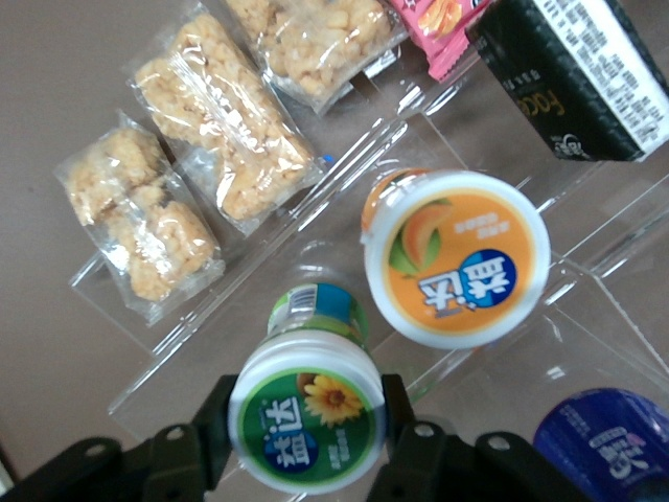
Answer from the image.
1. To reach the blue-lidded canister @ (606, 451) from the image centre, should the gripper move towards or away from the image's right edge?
Towards.
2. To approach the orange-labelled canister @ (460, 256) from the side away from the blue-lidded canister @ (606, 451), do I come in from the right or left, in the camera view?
Left.
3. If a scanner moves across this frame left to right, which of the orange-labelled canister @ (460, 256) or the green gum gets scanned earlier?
The green gum.
